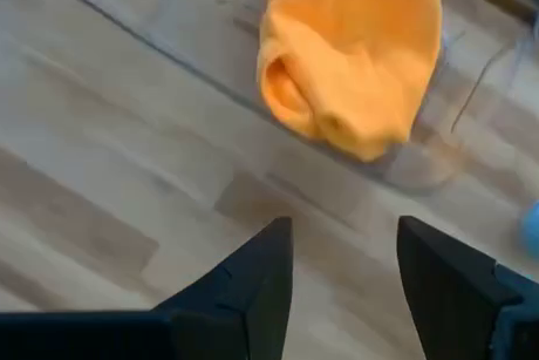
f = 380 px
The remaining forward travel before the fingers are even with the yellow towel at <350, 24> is 17 centimetres.
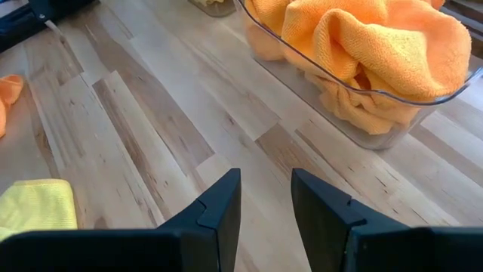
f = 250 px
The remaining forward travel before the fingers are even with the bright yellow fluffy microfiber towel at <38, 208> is 14 centimetres.
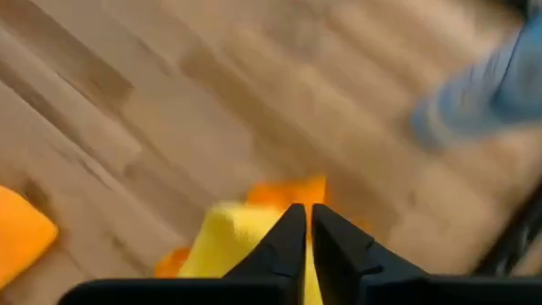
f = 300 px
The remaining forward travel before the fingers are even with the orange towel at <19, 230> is 15 centimetres.
